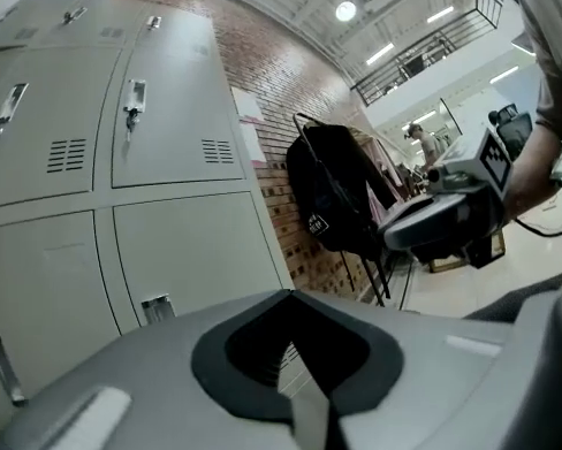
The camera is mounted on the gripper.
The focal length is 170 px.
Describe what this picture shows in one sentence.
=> A wide-angle view from a gripper shows metal lockers beside a brick wall with dark items hanging on it, and a person's arm next to another handheld device in a bright indoor space.
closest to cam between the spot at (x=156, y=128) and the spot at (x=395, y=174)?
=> The spot at (x=156, y=128)
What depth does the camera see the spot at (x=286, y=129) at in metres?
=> About 1.250 m
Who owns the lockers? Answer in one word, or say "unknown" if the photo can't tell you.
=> Unknown
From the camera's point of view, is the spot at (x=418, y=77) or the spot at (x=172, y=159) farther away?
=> The spot at (x=418, y=77)
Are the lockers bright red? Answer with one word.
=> No
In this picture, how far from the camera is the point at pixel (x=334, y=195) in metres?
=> About 0.798 m
